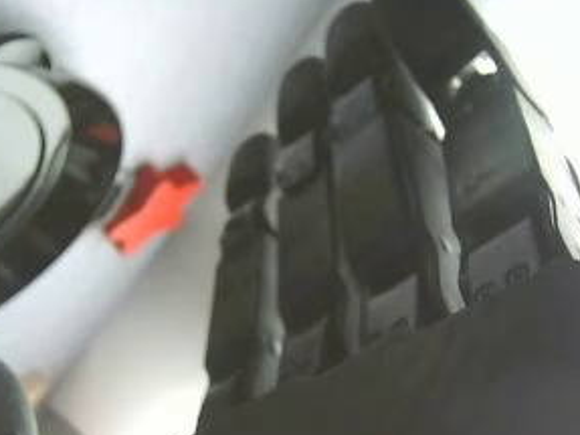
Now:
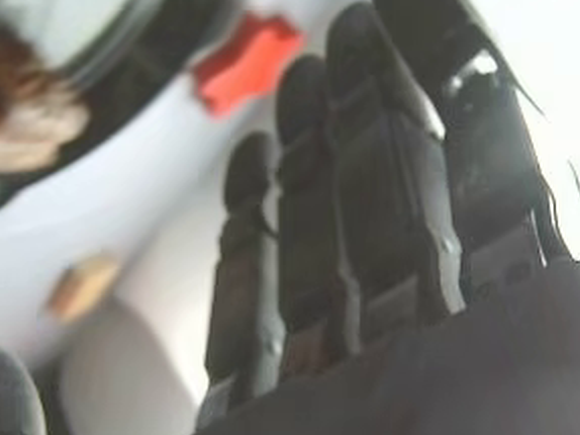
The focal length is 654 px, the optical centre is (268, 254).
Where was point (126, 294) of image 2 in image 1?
[58, 405]
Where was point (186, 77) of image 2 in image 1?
[95, 228]
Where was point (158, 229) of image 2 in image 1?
[84, 348]
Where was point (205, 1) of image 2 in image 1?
[101, 181]
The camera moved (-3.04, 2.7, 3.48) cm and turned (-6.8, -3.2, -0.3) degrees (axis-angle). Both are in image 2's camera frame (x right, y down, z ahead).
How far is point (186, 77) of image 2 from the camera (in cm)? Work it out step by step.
Match in image 1: (95, 228)
Lens distortion: small
With the camera's turn undone = (95, 228) rotated by (6.8, 3.2, 0.3) degrees = (132, 150)
Parallax in y = 150 - 77 = 73 px
Pixels from centre = 150 - 254 = -104 px
Depth = (focal length * move down - pixels from centre * move ahead) / parallax = (654 * 2.7 - (-104) * 3.48) / 73 = (1765.8 - (-361.92)) / 73 = 2127.72 / 73 = 29.1 cm
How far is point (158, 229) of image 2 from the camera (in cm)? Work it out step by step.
Match in image 1: (84, 348)
Lens distortion: small
With the camera's turn undone = (84, 348) rotated by (6.8, 3.2, 0.3) degrees = (124, 268)
Parallax in y = 268 - 229 = 39 px
Pixels from centre = 268 - 254 = 14 px
Depth = (focal length * move down - pixels from centre * move ahead) / parallax = (654 * 2.7 - 14 * 3.48) / 39 = (1765.8 - 48.72) / 39 = 1717.08 / 39 = 44.0 cm
